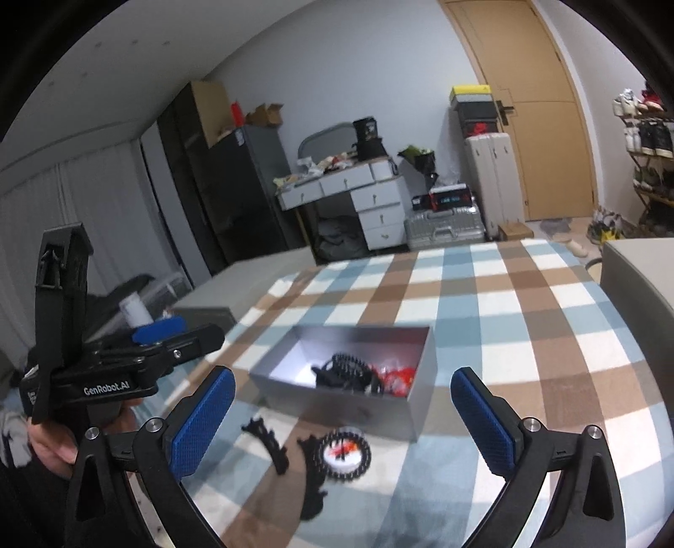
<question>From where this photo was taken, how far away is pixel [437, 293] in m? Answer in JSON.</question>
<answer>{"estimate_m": 0.42}</answer>
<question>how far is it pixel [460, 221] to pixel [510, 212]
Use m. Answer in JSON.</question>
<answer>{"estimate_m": 0.41}</answer>
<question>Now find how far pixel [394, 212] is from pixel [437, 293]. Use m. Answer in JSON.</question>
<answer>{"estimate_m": 1.42}</answer>
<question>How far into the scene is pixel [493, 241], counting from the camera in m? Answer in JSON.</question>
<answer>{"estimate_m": 1.46}</answer>
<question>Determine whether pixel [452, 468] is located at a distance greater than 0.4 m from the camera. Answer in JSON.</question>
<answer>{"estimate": false}</answer>
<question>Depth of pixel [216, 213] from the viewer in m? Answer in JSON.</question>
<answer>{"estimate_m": 2.30}</answer>
